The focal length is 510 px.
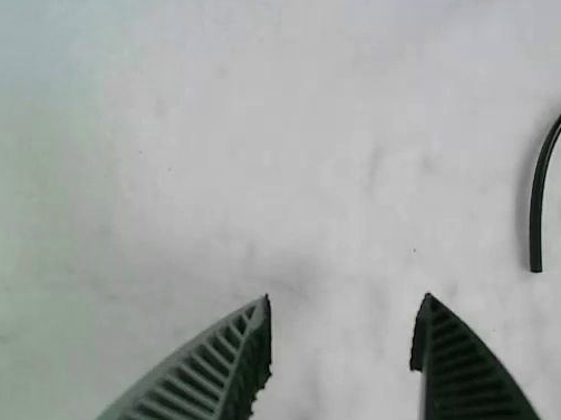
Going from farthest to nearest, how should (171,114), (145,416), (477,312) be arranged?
1. (171,114)
2. (477,312)
3. (145,416)

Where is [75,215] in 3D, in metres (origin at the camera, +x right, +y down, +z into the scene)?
(-0.070, 0.002, 0.174)

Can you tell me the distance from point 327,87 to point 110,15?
0.08 meters

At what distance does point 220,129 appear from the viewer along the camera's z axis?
0.17 m

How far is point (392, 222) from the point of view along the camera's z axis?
16.0 cm

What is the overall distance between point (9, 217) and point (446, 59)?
0.16 metres

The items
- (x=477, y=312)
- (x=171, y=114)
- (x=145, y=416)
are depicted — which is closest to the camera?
(x=145, y=416)

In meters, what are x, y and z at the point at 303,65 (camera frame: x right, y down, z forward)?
(0.008, -0.049, 0.173)

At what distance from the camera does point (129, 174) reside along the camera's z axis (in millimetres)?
174

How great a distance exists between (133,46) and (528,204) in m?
0.14

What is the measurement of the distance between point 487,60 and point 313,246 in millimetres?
83

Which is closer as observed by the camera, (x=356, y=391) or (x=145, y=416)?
(x=145, y=416)

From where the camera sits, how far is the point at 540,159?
0.15m

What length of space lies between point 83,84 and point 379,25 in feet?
0.35

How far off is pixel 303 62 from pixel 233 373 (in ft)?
0.37

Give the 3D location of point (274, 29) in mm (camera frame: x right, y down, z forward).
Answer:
(-2, -62, 177)

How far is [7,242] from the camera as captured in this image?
0.578 ft

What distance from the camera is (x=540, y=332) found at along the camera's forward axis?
0.15 m

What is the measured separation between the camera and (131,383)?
16.2 centimetres

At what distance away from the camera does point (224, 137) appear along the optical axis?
172 mm

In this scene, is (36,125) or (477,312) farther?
(36,125)

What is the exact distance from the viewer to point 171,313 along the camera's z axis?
0.538 feet

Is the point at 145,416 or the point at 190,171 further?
the point at 190,171
